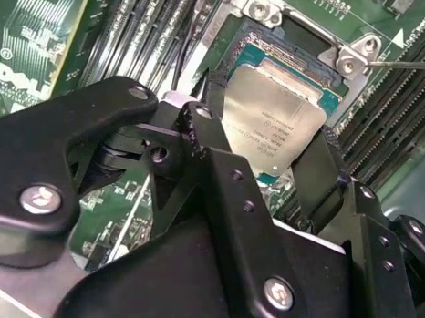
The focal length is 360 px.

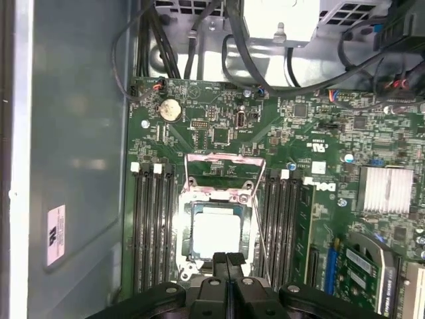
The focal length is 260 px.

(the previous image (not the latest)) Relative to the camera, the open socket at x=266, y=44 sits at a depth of 6.0 inches.
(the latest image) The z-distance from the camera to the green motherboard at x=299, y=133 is 10.0 inches.
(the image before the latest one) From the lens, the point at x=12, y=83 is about 6.9 inches away.
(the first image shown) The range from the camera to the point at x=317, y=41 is 6.0 inches.
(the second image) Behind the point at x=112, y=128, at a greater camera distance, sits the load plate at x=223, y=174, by 1.4 inches.
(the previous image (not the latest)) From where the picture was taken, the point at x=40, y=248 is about 2.5 inches away.
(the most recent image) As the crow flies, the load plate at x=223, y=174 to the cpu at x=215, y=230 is 2.1 inches.
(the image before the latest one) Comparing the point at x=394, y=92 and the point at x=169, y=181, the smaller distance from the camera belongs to the point at x=169, y=181.
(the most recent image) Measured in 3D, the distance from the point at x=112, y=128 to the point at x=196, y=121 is 3.0 inches.
